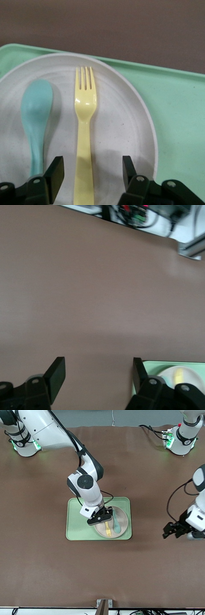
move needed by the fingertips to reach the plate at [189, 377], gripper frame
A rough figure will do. 22 centimeters to the right, 14 centimeters down and 26 centimeters forward
